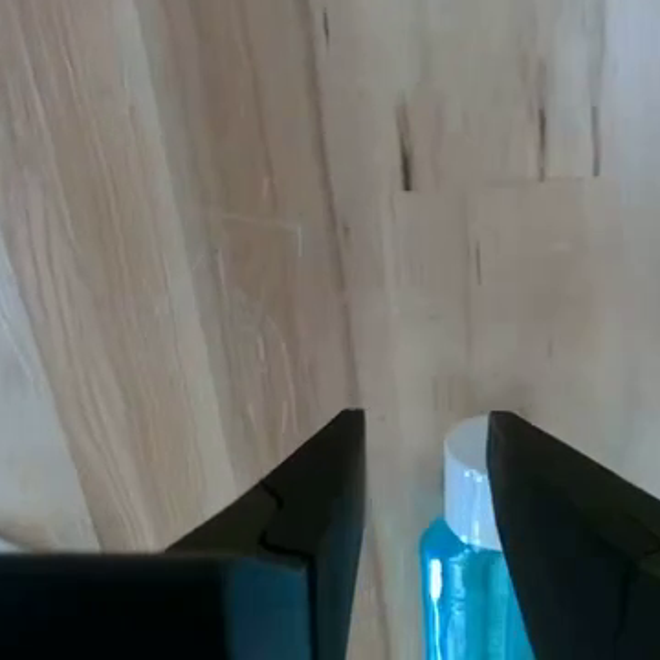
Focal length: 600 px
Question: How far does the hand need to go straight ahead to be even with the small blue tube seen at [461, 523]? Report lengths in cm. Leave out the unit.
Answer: 1.6

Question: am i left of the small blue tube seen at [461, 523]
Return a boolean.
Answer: true

